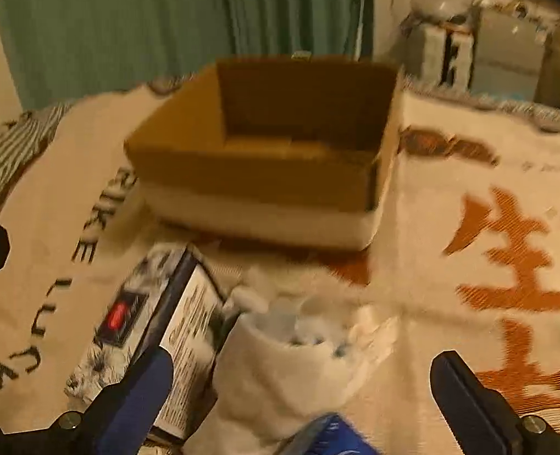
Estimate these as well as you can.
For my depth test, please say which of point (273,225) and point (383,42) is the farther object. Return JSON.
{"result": "point (383,42)"}
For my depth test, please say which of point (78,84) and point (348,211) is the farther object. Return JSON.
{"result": "point (78,84)"}
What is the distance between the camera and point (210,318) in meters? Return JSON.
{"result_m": 0.217}
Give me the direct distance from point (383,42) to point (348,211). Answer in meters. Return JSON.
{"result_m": 2.004}
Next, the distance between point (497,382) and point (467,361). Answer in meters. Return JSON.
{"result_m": 0.029}
